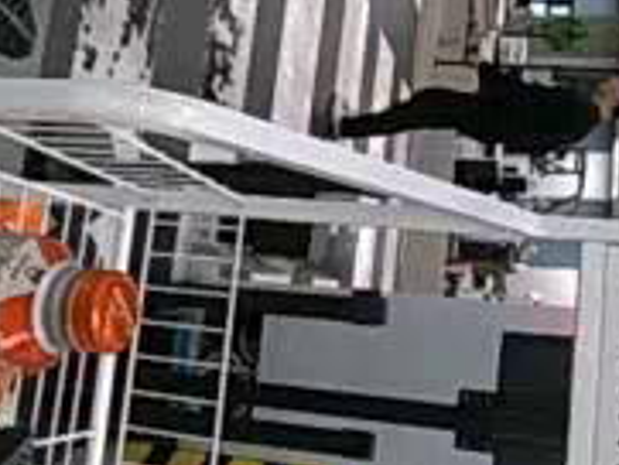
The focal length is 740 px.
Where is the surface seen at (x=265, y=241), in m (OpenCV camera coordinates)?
(-0.100, 0.020, 1.710)

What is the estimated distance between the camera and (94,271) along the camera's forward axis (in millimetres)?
332

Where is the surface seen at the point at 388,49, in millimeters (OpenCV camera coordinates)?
(595, -1374, 5568)

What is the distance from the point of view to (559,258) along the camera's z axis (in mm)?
8256

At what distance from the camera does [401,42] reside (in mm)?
6109

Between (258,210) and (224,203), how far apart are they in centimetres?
2.9

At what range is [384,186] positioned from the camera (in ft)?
1.306

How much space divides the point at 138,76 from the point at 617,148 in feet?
23.028

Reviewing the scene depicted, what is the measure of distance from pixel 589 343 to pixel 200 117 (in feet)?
0.991

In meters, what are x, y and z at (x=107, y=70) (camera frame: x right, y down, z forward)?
(-0.569, -0.459, 2.113)

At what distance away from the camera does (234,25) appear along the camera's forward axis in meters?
2.911

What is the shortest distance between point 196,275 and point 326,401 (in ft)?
2.133

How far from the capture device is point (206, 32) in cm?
269.8

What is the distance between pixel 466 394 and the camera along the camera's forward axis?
135.6 centimetres

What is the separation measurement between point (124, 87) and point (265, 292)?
1.347 meters

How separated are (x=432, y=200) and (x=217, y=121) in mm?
149

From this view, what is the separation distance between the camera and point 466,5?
25.282 ft

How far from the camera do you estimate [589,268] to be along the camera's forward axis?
1.588 feet
